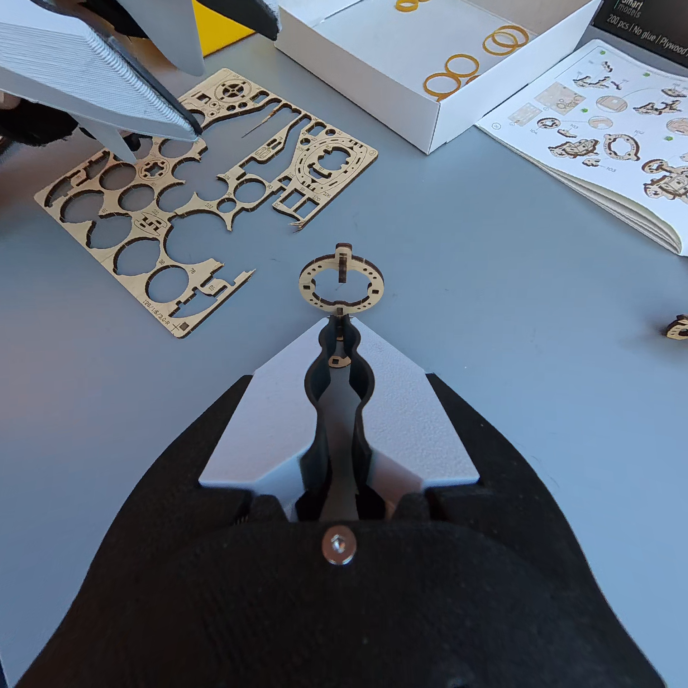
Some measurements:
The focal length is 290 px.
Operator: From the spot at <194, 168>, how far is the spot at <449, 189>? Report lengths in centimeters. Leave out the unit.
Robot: 18.0
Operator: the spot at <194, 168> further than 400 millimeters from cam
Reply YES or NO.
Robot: NO
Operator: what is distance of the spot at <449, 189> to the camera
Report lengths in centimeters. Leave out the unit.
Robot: 19.3
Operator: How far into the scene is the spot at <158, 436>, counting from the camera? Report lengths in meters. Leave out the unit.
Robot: 0.146
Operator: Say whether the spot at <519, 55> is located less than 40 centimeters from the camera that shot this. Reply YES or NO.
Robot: YES
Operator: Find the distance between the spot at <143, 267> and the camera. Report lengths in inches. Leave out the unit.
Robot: 7.1
